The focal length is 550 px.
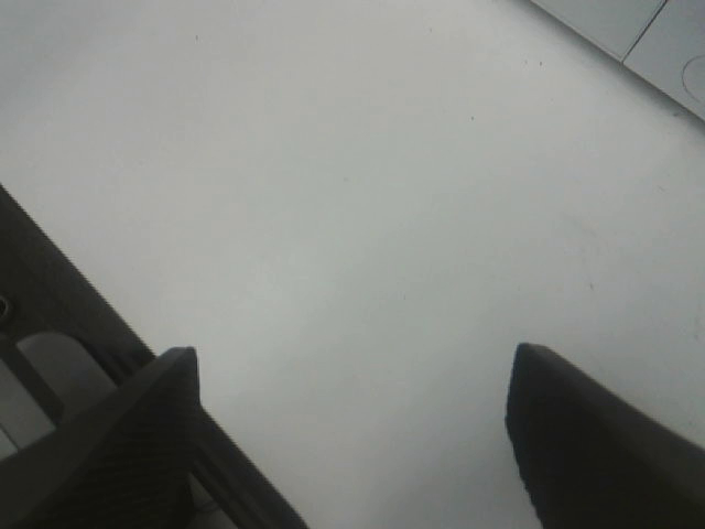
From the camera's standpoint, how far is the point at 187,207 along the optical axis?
349 millimetres

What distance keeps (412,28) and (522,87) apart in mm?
84

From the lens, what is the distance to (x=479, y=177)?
1.119 ft

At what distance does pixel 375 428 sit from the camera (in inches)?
12.11

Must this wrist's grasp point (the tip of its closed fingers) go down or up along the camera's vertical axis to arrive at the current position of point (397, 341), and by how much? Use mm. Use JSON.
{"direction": "down", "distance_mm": 25}

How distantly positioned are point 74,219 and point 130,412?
0.302 metres

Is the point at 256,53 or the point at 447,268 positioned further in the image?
the point at 256,53

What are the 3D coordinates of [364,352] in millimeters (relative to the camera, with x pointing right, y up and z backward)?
(7, -63, -318)

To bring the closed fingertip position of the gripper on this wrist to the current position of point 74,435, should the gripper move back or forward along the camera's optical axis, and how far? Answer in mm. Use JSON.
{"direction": "back", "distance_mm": 39}

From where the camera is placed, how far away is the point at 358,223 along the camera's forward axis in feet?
1.111

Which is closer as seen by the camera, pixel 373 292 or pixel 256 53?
pixel 373 292

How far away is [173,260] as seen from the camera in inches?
13.40

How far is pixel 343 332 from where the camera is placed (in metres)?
0.322

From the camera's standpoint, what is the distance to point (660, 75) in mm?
314

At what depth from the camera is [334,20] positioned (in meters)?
0.379

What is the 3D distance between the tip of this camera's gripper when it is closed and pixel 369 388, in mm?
200

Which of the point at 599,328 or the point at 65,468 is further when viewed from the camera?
the point at 599,328

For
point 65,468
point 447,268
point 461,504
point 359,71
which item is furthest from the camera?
point 359,71

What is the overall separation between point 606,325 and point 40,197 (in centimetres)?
35.5

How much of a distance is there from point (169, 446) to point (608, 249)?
0.291m

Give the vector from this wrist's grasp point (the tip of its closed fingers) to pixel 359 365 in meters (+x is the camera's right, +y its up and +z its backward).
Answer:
(0.004, -0.039, -0.196)

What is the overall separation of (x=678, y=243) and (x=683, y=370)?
0.238ft

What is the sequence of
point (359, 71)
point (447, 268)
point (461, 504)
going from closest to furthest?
point (461, 504) → point (447, 268) → point (359, 71)

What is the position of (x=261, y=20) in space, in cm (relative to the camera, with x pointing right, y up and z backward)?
(-6.3, 15.5, -38.4)

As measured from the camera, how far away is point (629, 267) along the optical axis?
12.62 inches

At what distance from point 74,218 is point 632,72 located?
36.5cm

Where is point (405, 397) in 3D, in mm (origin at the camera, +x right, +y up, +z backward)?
(30, -87, -311)
